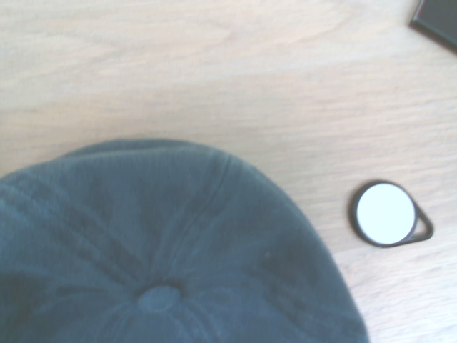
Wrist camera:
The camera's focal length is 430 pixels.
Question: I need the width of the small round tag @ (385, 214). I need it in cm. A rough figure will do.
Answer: about 3 centimetres

